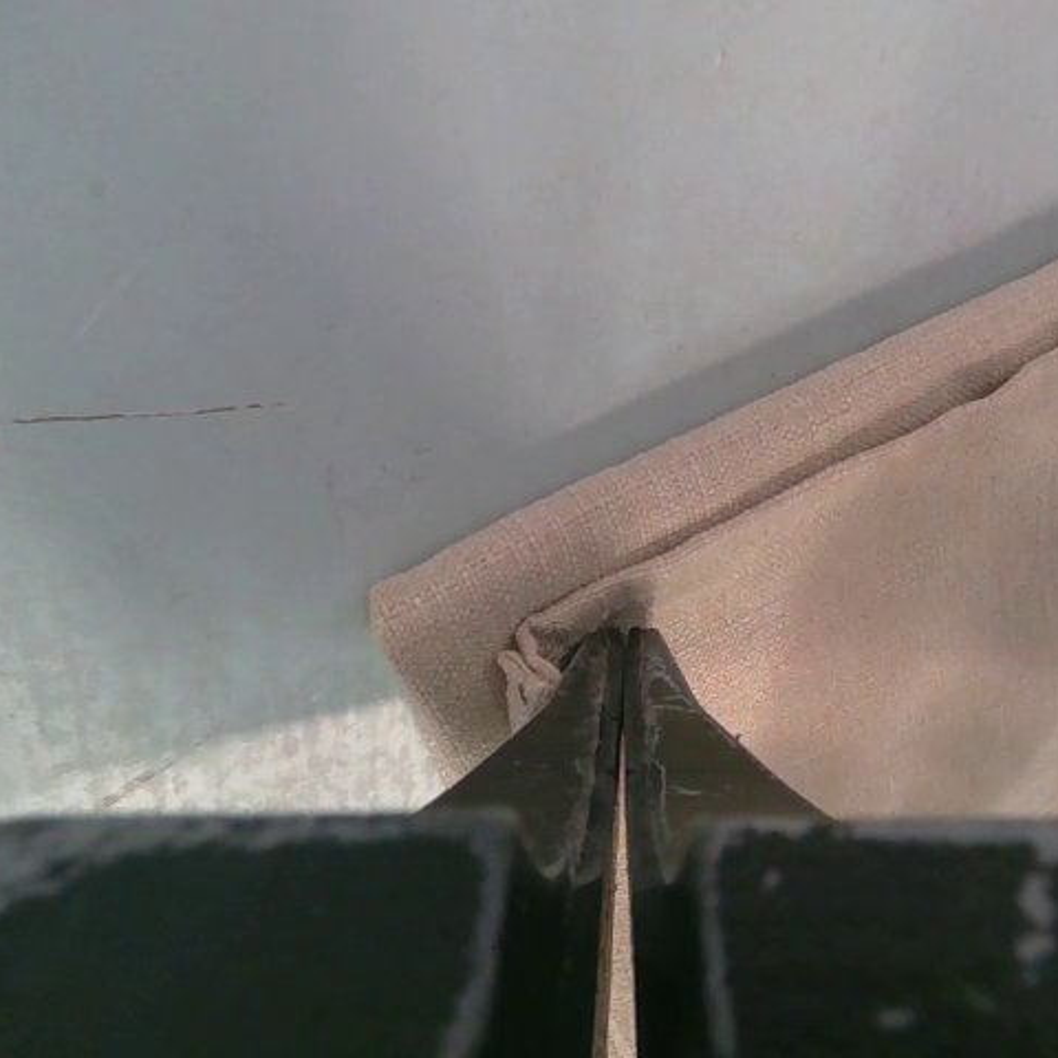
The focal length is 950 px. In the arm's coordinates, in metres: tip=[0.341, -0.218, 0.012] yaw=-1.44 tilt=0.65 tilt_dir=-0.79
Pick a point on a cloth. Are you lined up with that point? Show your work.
Cloth: pixel (964, 560)
Where the gripper would land, going straight down: (612, 633)
Error right in the image: about 0.077 m
Error up in the image: about -0.007 m (measured parallel to the ground, though from here the point appears above the landing spot)
Image right, in the arm's axes = (cos(yaw), sin(yaw)) = (cos(-1.44), sin(-1.44)) = (0.130, -0.991)
Image up, in the arm's axes = (-sin(yaw), cos(yaw)) = (0.991, 0.130)
Move = error right * image right + error up * image up = 0.077 * (0.130, -0.991) + (-0.007) * (0.991, 0.130) = (0.003, -0.077) m
Goal = tip + move = (0.341, -0.218) + (0.003, -0.077) = (0.344, -0.295) m
Distance to move = sqrt(0.003^2 + (-0.077)^2) = 0.077 m
Lined up (within 0.02 m)? 0.077 >= 0.02, so no
